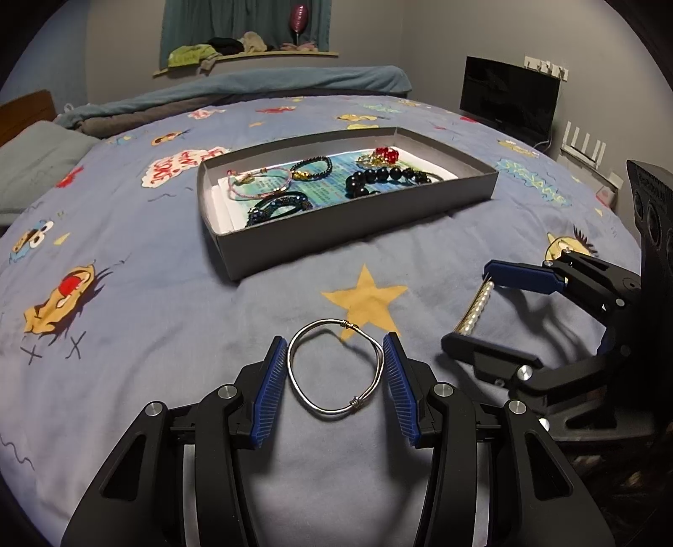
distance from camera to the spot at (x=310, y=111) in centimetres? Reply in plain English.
Approximately 63.4 centimetres.
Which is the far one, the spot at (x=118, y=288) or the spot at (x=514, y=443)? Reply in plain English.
It would be the spot at (x=118, y=288).
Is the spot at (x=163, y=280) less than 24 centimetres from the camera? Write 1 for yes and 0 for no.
1
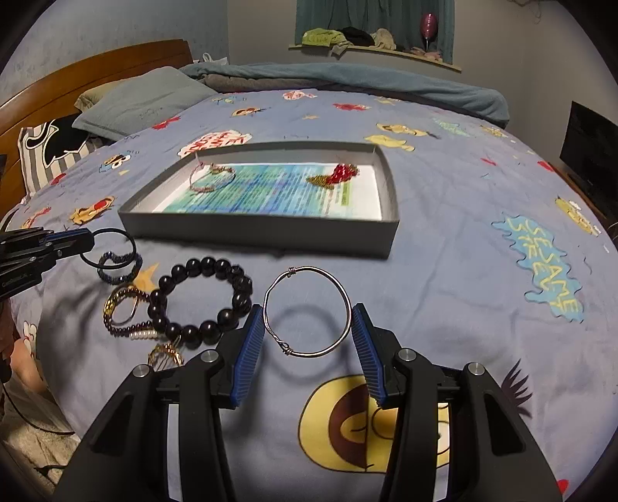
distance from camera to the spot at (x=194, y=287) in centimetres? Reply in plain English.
Approximately 17.8 centimetres.
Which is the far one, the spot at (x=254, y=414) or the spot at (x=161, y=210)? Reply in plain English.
It would be the spot at (x=161, y=210).
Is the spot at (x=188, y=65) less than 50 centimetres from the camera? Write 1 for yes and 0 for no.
0
